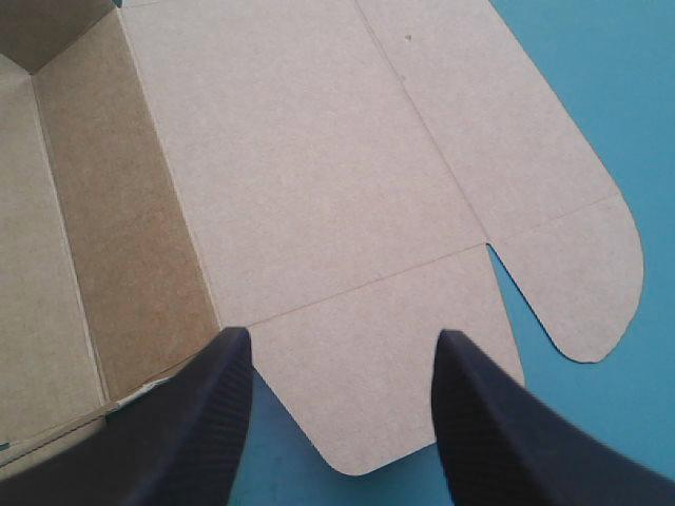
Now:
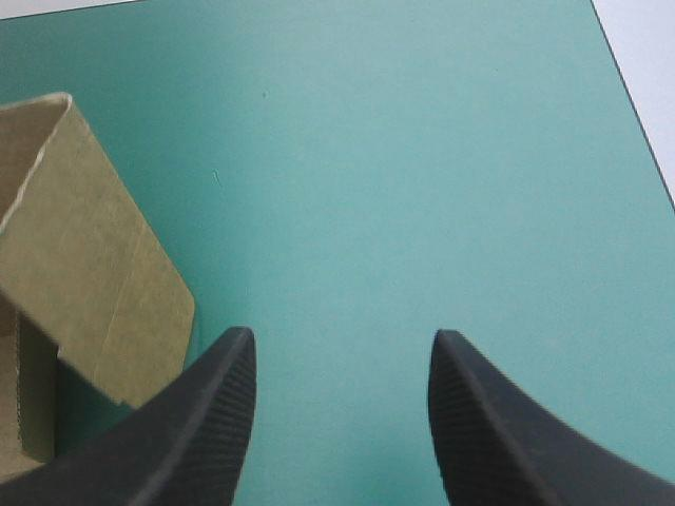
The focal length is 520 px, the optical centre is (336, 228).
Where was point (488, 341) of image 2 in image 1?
[536, 271]
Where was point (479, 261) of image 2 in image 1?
[531, 191]
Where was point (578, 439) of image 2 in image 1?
on the gripper
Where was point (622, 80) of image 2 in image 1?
out of view
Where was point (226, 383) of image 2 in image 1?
on the gripper
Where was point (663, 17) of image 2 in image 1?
out of view
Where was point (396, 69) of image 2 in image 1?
out of view
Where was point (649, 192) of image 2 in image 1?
out of view
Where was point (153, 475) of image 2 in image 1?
on the gripper
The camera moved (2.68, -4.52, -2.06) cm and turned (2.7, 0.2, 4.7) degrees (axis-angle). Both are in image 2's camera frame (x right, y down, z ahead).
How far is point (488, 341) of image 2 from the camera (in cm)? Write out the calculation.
Match in image 1: (536, 271)
Lens distortion: small
Without the rotation = (536, 271) rotated by (-2.7, -0.2, -4.7) degrees = (539, 279)
Parallax in y = 279 − 341 = -62 px
Pixels from centre = 279 − 228 = 51 px
Depth = (focal length × move down − pixels from centre × move ahead) / parallax = (520 × (-4.52) − 51 × (-2.06)) / (-62) = (-2350.4 − (-105.06)) / (-62) = -2245.34 / (-62) = 36.2 cm
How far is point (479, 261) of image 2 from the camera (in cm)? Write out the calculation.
Match in image 1: (531, 191)
Lens distortion: small
Without the rotation = (531, 191) rotated by (-2.7, -0.2, -4.7) degrees = (526, 200)
Parallax in y = 200 − 261 = -61 px
Pixels from centre = 200 − 228 = -28 px
Depth = (focal length × move down − pixels from centre × move ahead) / parallax = (520 × (-4.52) − (-28) × (-2.06)) / (-61) = (-2350.4 − 57.68) / (-61) = -2408.08 / (-61) = 39.5 cm
